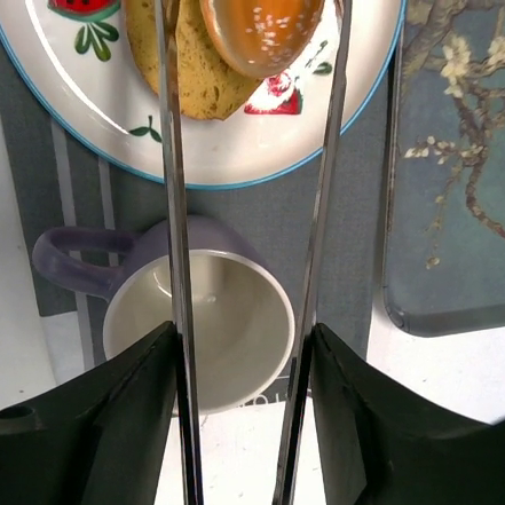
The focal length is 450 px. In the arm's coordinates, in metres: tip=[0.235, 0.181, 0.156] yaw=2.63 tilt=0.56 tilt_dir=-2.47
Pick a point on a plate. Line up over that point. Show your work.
Plate: pixel (69, 48)
Where the gripper would land: (201, 227)
Gap right in the picture ≈ -0.063 m
Gap up in the picture ≈ 0.098 m
Picture right, in the arm's axes = (cos(yaw), sin(yaw)) = (cos(2.63), sin(2.63)) = (-0.872, 0.490)
Picture up, in the arm's axes = (-sin(yaw), cos(yaw)) = (-0.490, -0.872)
Move = gap right × picture right + gap up × picture up = -0.063 × (-0.872, 0.490) + 0.098 × (-0.490, -0.872) = (0.007, -0.116) m
Goal = tip + move = (0.235, 0.181) + (0.007, -0.116) = (0.242, 0.065) m
Length of the move = √(0.007² + (-0.116)²) = 0.116 m
Already lined up (within 0.02 m)? 0.116 ≥ 0.02, so no
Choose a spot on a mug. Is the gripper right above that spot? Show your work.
Mug: pixel (242, 306)
Where the gripper would land: (201, 227)
Gap right in the picture ≈ 0.017 m
Gap up in the picture ≈ -0.037 m
Picture right, in the arm's axes = (cos(yaw), sin(yaw)) = (cos(2.63), sin(2.63)) = (-0.872, 0.490)
Picture up, in the arm's axes = (-sin(yaw), cos(yaw)) = (-0.490, -0.872)
Move = gap right × picture right + gap up × picture up = 0.017 × (-0.872, 0.490) + (-0.037) × (-0.490, -0.872) = (0.003, 0.041) m
Goal = tip + move = (0.235, 0.181) + (0.003, 0.041) = (0.238, 0.222) m
Length of the move = √(0.003² + 0.041²) = 0.041 m
Lined up (within 0.02 m)? 0.041 ≥ 0.02, so no
